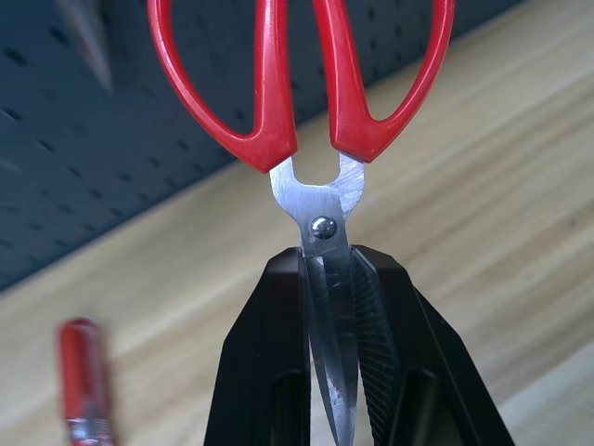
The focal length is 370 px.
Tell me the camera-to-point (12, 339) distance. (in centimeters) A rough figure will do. 28 centimeters
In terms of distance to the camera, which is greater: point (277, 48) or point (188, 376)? Point (188, 376)
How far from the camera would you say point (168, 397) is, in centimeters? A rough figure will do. 22 centimeters
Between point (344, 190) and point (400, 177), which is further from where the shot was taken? Point (400, 177)
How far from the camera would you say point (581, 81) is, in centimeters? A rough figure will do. 27 centimeters
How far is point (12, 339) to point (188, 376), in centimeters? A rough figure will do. 16 centimeters
